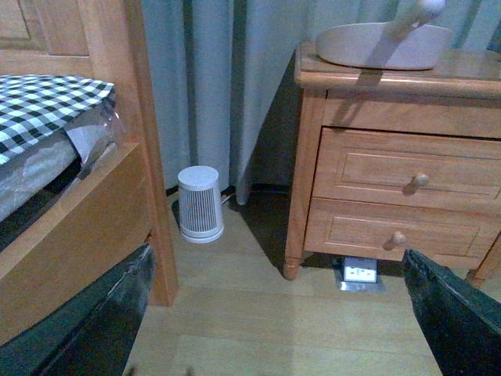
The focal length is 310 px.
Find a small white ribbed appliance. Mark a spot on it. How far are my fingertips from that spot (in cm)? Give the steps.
Where the fingertips would meet: pixel (277, 258), depth ~ 10.2 cm
Small white ribbed appliance: pixel (200, 204), depth ~ 83.2 cm
Ahead = object depth - fingertip depth = 83.2 - 10.2 = 73.0 cm
Right of the fingertips ~ -14.2 cm
Down from the fingertips ~ 1.0 cm
Distance = sqrt(ahead**2 + right**2 + down**2) = sqrt(73.0**2 + (-14.2)**2 + 1.0**2) = 74.4 cm
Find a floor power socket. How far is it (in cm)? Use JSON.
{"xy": [359, 274], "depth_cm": 73.0}
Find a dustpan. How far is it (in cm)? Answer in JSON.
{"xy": [383, 46], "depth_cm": 48.1}
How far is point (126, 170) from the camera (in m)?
0.427
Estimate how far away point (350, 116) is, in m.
0.523
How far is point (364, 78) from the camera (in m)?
0.476
